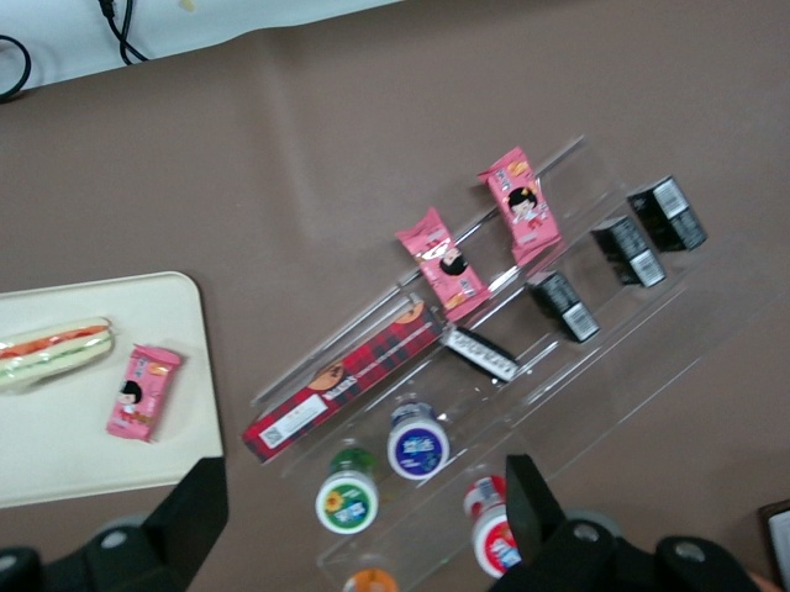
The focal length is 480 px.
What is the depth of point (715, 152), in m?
0.60
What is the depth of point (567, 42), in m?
0.59
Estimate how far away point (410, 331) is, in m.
0.49
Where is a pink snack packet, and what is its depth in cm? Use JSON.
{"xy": [453, 280], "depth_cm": 53.5}
